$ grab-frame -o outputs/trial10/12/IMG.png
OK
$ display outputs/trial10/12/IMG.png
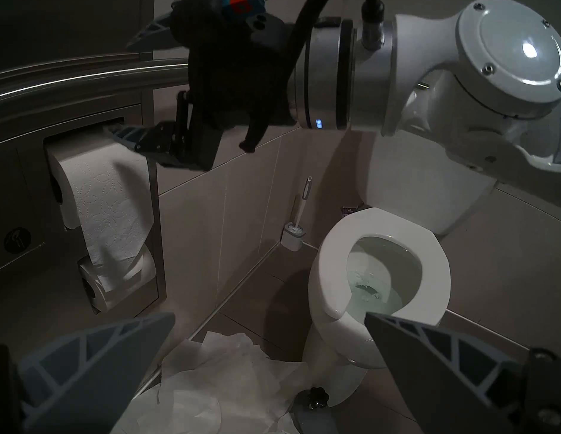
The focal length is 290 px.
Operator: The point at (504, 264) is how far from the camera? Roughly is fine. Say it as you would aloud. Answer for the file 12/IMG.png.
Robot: one hundred eight centimetres
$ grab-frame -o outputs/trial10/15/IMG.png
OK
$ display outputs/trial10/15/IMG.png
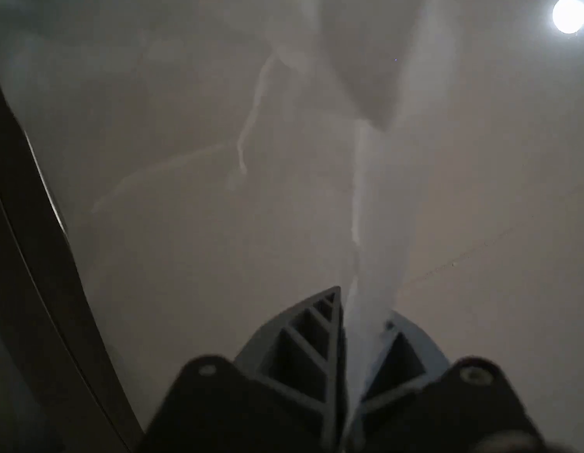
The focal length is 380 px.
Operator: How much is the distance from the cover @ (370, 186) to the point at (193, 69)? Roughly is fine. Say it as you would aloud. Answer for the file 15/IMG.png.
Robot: thirteen centimetres
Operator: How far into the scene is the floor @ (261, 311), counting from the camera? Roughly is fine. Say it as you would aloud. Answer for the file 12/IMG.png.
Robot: one hundred ten centimetres
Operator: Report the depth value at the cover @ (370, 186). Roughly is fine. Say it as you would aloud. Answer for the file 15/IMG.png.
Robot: twenty-four centimetres
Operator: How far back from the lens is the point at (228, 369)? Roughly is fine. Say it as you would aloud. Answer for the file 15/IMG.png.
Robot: seven centimetres
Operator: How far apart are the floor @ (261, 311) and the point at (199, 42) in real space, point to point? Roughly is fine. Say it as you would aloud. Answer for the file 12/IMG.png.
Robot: one hundred five centimetres
